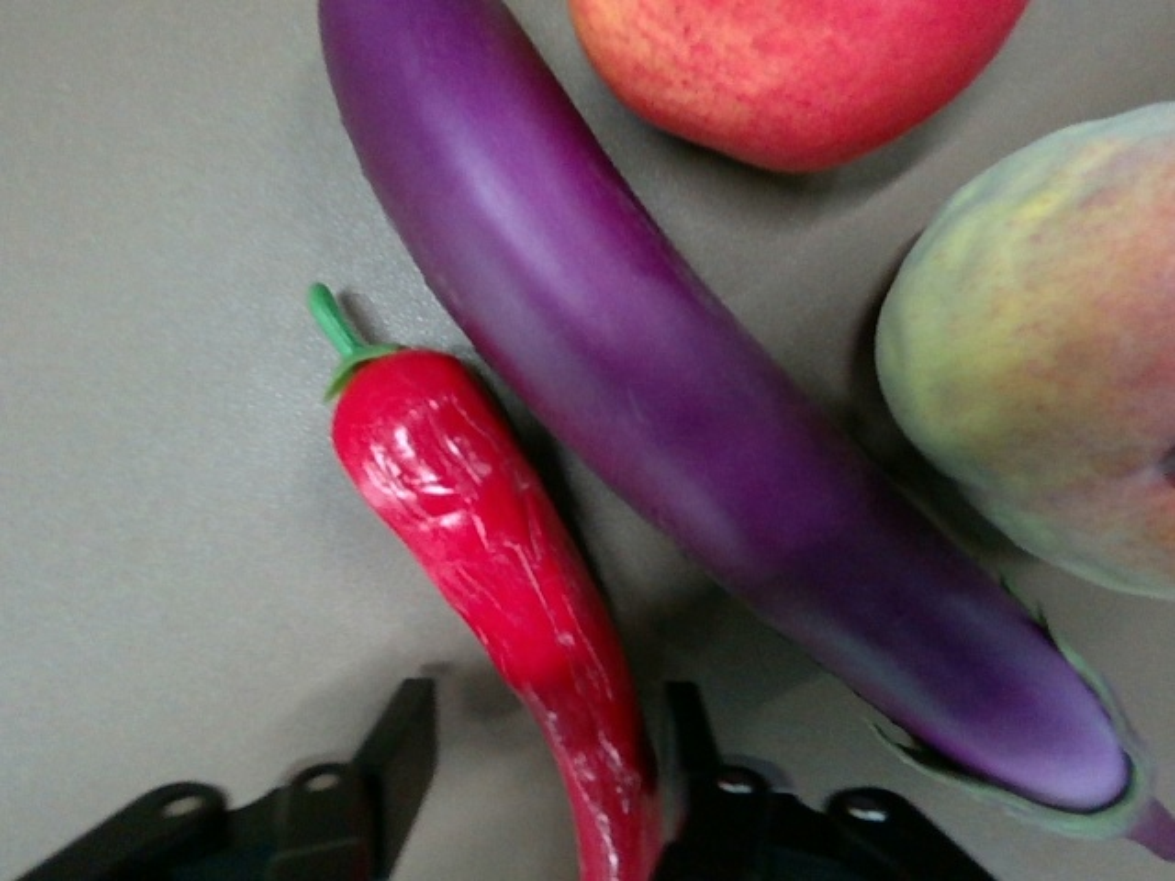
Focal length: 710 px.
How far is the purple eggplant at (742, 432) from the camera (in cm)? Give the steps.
Physical size ≈ 3.7 cm
Edge pixels: (647, 516), (796, 386)
Apparent size = √((796 − 647)² + (516 − 386)²) = 198 px
Depth = focal length × physical size ÷ apparent size = 710 × 3.7 ÷ 198 = 13.3 cm
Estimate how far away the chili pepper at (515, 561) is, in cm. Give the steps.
Physical size ≈ 2.6 cm
Edge pixels: (448, 601), (566, 533)
Apparent size = √((566 − 448)² + (601 − 533)²) = 136 px
Depth = focal length × physical size ÷ apparent size = 710 × 2.6 ÷ 136 = 13.6 cm
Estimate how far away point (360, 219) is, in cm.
14.9
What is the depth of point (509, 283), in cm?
12.3
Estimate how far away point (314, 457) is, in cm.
15.4
